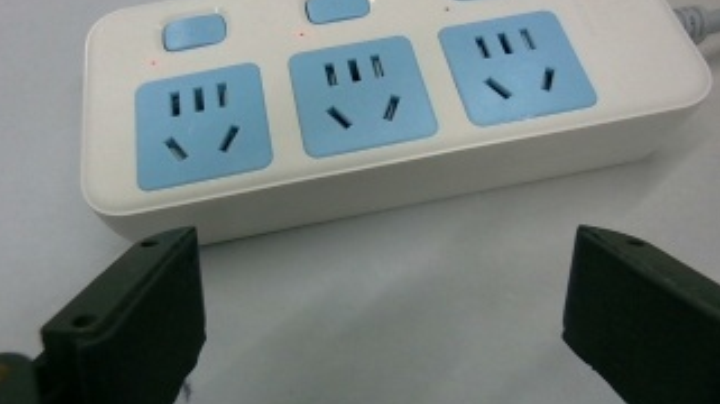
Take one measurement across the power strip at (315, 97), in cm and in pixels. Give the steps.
Physical size: about 16.8 cm
Edges: (83, 140), (686, 31)
Size in the image = sqrt((686 - 83)^2 + (140 - 31)^2) = 613 px
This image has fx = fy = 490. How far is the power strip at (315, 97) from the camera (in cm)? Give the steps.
Depth = focal length * physical size / size in the image = 490 * 16.8 / 613 = 13.4 cm
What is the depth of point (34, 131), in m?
0.164
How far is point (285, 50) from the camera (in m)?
0.136
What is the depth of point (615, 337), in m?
0.082
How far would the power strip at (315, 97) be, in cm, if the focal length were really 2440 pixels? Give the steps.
Depth = focal length * physical size / size in the image = 2440 * 16.8 / 613 = 66.9 cm
